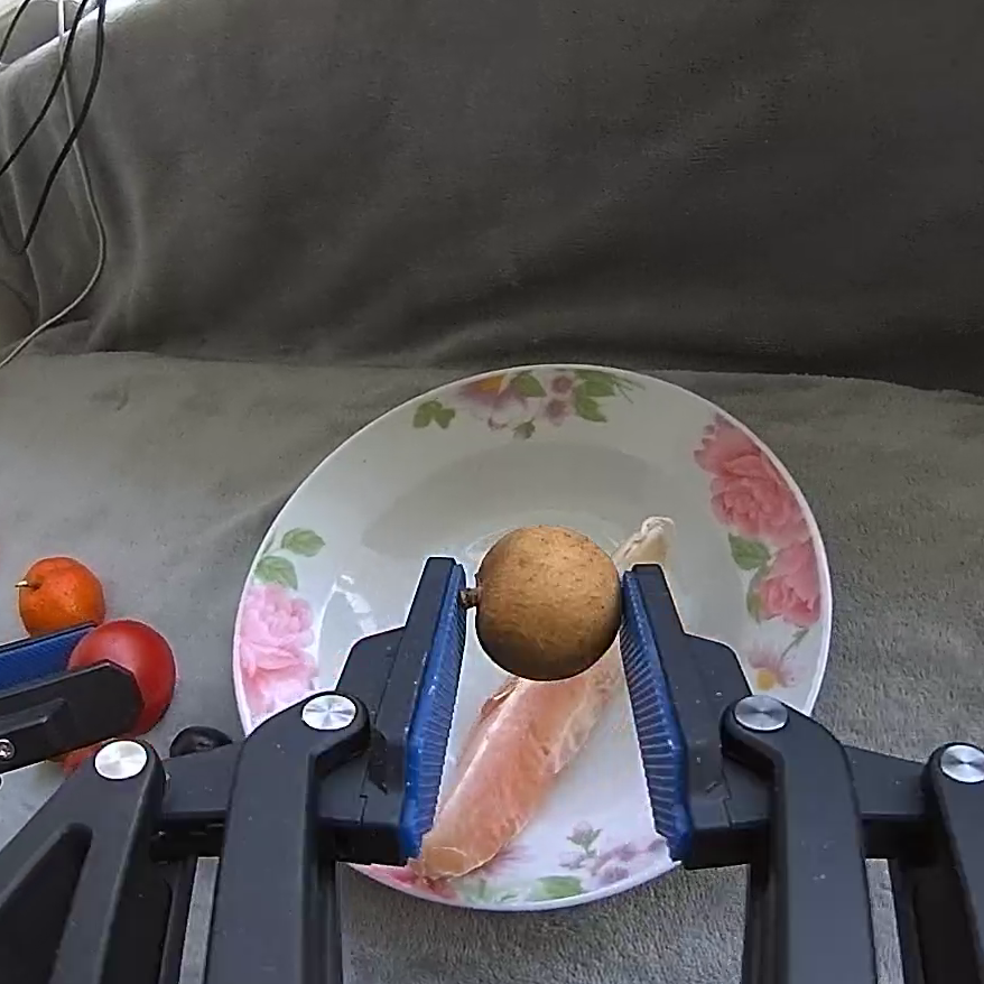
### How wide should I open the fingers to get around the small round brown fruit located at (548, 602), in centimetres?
2.5 cm.

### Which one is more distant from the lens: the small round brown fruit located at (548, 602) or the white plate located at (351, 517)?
The white plate.

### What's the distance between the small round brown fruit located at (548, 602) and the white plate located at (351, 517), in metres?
0.143 m.

